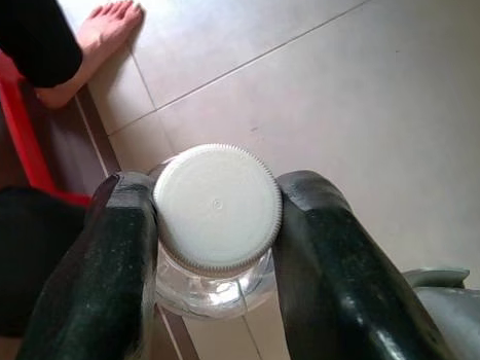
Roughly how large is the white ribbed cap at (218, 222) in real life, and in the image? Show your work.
Real span ≈ 2.7 cm
Opposite edges: (215, 144), (221, 273)
Span in the image = √((221 - 215)² + (273 - 144)²) = 129 px
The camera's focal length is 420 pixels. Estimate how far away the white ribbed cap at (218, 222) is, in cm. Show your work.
Depth = focal length × real span / span in the image = 420 × 2.7 / 129 = 8.8 cm
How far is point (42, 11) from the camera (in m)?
0.48
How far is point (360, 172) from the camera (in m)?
0.63
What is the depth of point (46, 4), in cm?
48.1
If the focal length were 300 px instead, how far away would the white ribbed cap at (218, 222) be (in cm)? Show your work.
Depth = focal length × real span / span in the image = 300 × 2.7 / 129 = 6.3 cm
